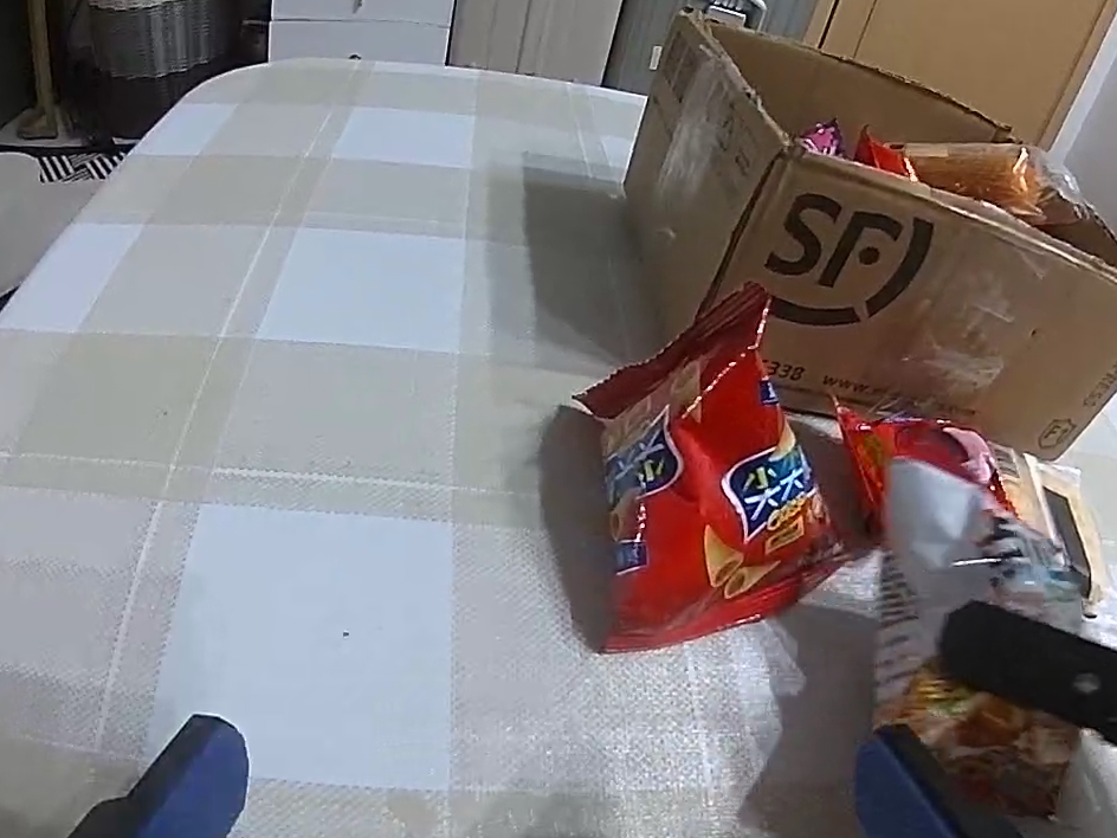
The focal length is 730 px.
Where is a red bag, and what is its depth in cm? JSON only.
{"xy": [718, 511], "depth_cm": 18.9}
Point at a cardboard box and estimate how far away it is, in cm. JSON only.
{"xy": [915, 297], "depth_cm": 22.4}
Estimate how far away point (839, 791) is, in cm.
18.1
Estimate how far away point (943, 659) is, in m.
0.149
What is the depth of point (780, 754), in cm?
18.6
